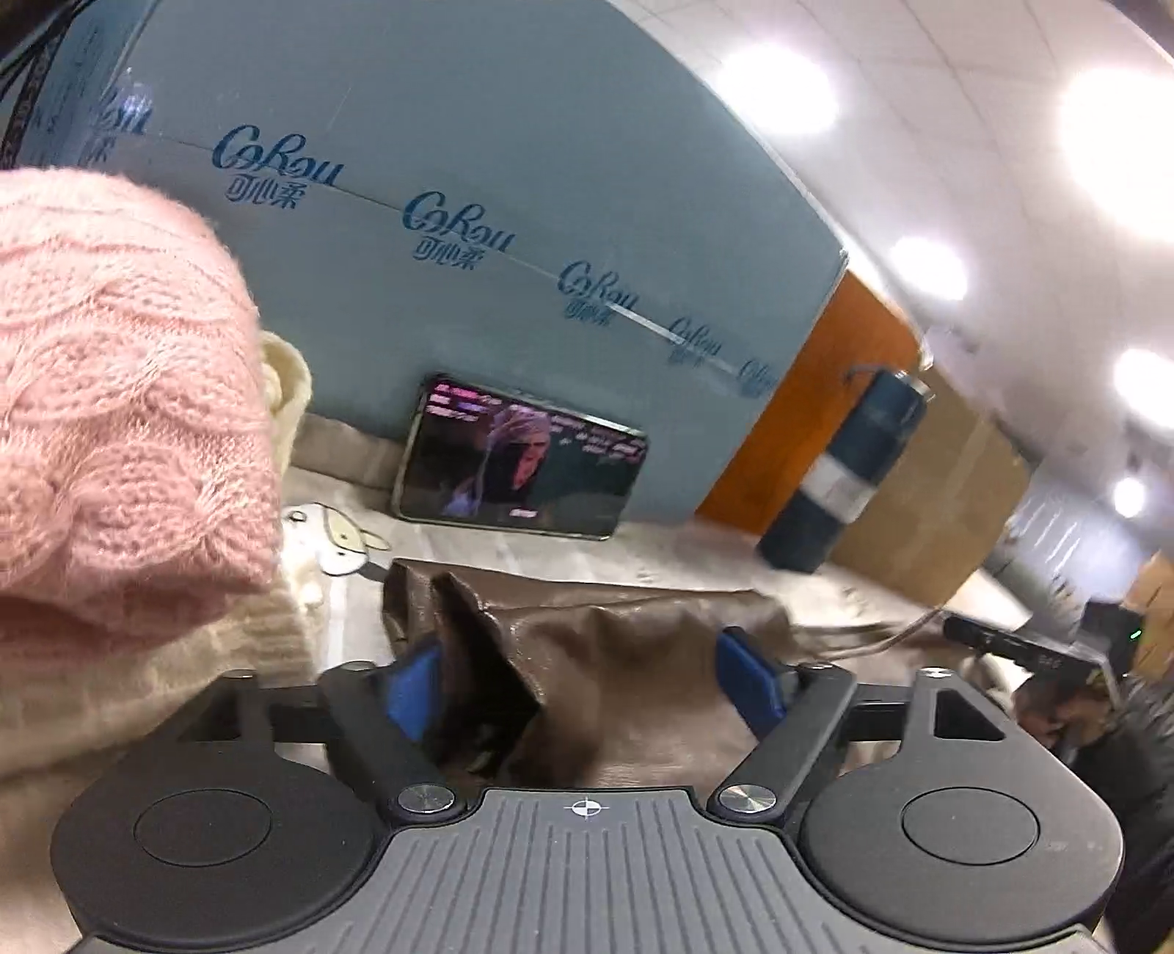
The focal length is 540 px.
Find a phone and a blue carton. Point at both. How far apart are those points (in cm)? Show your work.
Phone: at (518, 463), depth ≈ 28.8 cm
Blue carton: at (478, 221), depth ≈ 21.0 cm
Offset across the image ≈ 10.2 cm
Depth offset = 28.8 − 21.0 = 7.8 cm
Distance = √(offset across the image² + depth offset²) = √(10.2² + 7.8²) = 12.8 cm
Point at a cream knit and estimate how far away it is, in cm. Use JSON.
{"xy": [169, 661], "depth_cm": 8.6}
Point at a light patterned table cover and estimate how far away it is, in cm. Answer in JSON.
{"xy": [698, 547], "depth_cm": 43.0}
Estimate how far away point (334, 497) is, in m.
0.218
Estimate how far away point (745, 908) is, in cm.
4.2
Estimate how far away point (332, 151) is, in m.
0.157
